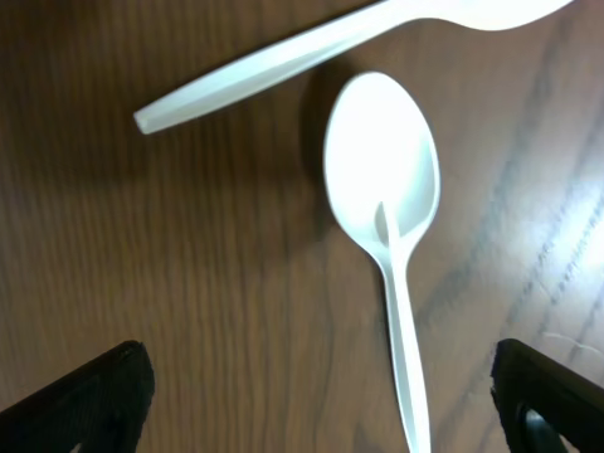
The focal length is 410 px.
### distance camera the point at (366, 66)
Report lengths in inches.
5.3

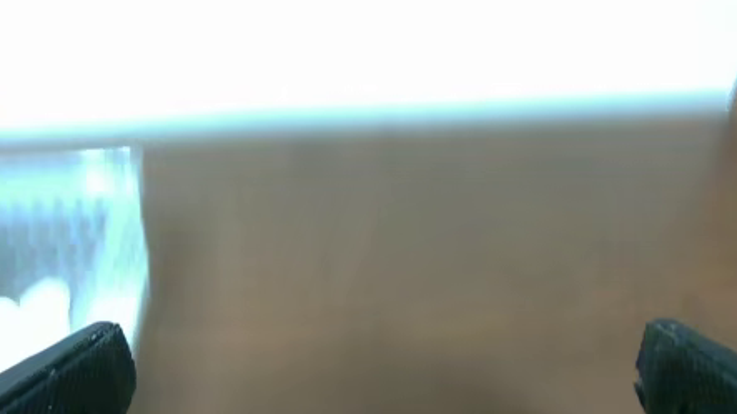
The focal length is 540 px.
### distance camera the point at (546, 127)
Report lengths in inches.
23.2

